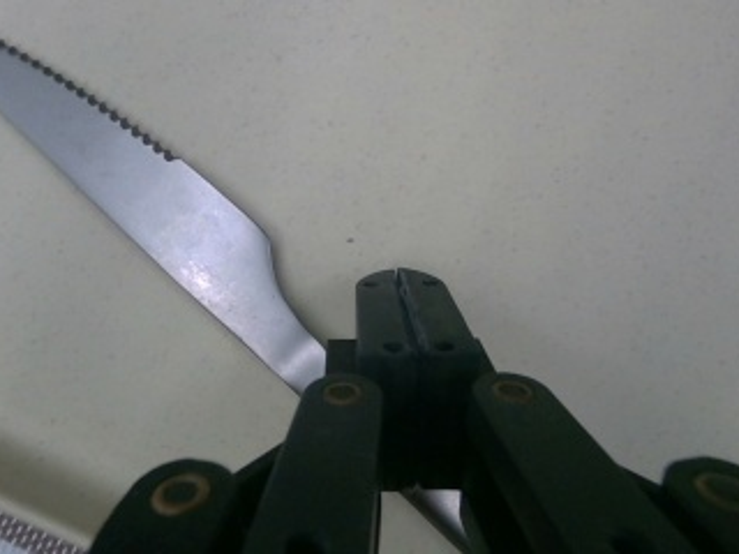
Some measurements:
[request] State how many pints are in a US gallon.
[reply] There are 8 pints in a US gallon.
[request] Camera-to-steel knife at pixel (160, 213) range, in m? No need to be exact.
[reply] around 0.12 m
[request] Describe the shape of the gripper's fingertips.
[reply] The fingertips are narrow with rounded ends.
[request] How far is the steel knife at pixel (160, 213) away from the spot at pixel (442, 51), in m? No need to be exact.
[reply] around 0.08 m
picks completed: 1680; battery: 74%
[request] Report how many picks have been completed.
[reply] 1680 picks have been completed.
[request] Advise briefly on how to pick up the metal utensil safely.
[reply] Grip it by the handle.
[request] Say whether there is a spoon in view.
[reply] No, there is no spoon in view.
